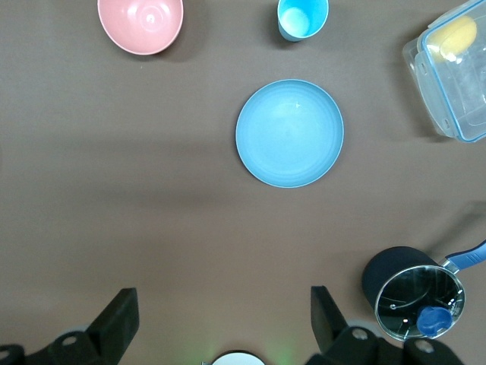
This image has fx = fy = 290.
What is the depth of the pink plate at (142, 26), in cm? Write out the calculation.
Actual span ≈ 12.3 cm
Edges: (103, 27), (180, 27)
Apparent span = 180 − 103 = 77 px
Depth = focal length × actual span / apparent span = 290 × 12.3 / 77 = 46.3 cm
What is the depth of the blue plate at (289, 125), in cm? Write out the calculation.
Actual span ≈ 19.9 cm
Edges: (290, 80), (290, 187)
Apparent span = 187 − 80 = 107 px
Depth = focal length × actual span / apparent span = 290 × 19.9 / 107 = 53.9 cm
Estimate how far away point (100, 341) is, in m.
0.113
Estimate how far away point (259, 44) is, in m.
0.524
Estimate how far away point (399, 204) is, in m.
0.596
